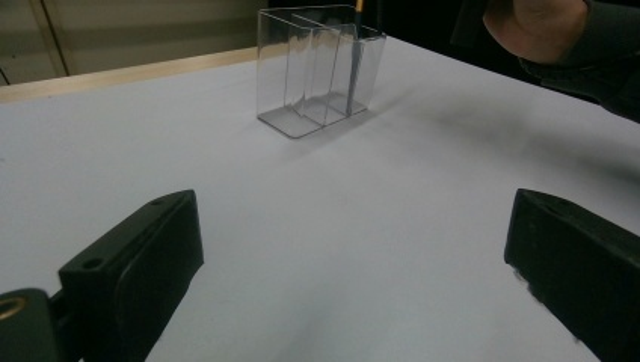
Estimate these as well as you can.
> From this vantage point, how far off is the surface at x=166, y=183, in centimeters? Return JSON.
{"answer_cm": 24.3}
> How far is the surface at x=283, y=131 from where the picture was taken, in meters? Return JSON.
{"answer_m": 0.317}
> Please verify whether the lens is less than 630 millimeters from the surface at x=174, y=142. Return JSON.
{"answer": true}
